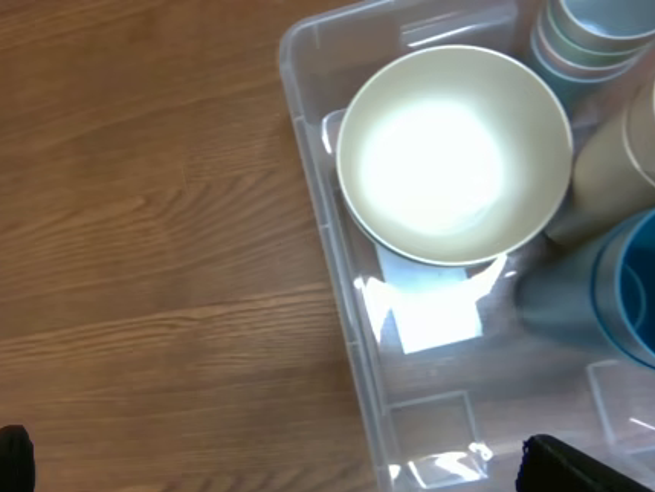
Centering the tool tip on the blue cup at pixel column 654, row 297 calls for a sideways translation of 10.3 in to the right.
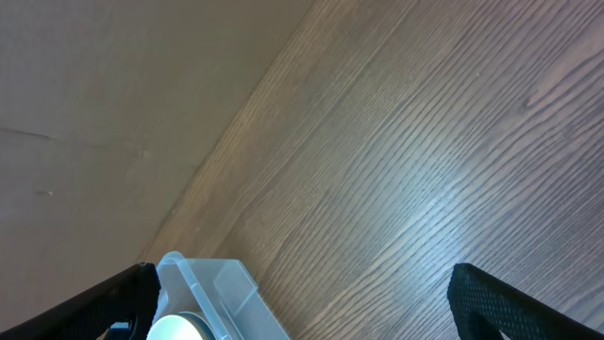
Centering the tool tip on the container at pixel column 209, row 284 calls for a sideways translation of 5.2 in to the left.
